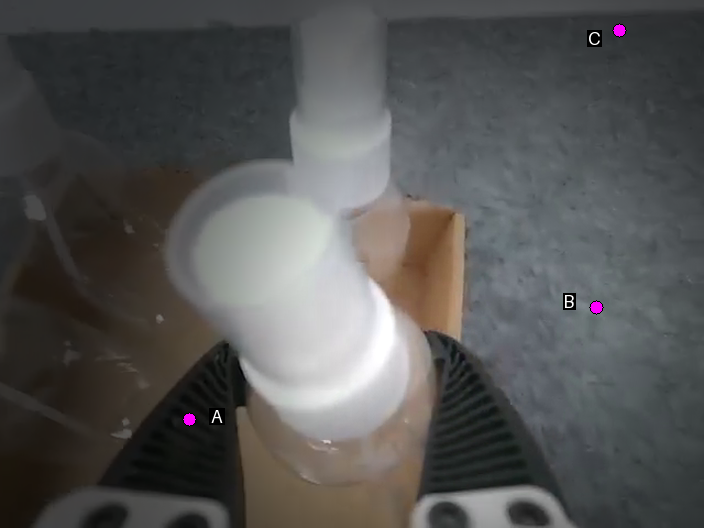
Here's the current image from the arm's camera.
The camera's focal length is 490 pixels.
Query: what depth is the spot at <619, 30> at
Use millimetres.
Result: 320 mm.
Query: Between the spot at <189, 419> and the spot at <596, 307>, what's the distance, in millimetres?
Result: 207 mm.
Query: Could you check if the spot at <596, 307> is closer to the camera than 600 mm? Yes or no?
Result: Yes.
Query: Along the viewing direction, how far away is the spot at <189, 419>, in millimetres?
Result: 97 mm.
